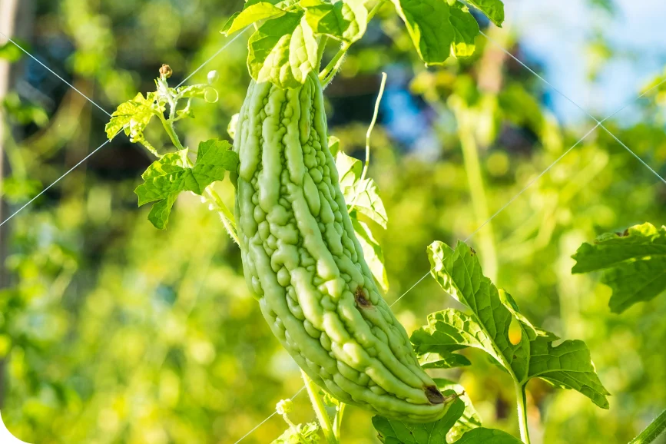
the bitter gourd at <317, 259> - width: 5.8 centimeters
the bitter gourd at <317, 259> estimated length: 17.9 centimeters
more distant: the green leaf at <498, 329> or the bitter gourd at <317, 259>: The green leaf
distance from the green leaf at <498, 329> to the bitter gourd at <317, 259>: 15.1 centimeters
the green leaf at <498, 329> actual length: 13.5 centimeters
